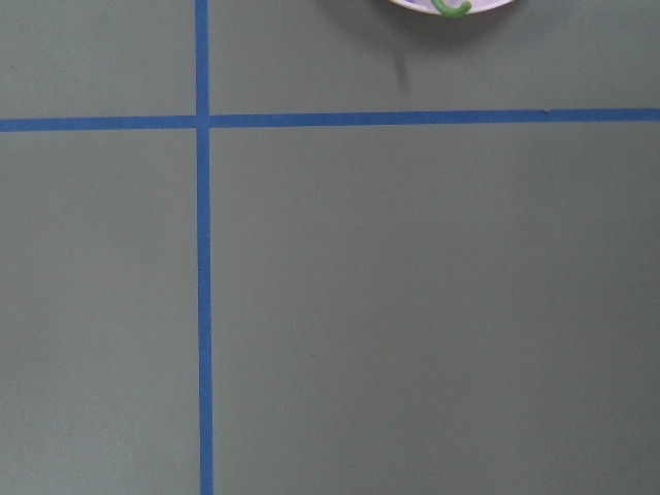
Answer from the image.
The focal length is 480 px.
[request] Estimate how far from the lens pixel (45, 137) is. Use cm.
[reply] The depth is 37.9 centimeters.
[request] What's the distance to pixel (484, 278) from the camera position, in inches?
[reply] Close to 14.8 inches.
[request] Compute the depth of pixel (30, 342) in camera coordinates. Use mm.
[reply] Looks like 379 millimeters.
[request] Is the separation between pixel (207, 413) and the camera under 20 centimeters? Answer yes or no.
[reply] no
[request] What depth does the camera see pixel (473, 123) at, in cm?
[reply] Somewhere near 37.5 centimeters.
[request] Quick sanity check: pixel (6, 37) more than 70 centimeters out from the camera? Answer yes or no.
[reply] no
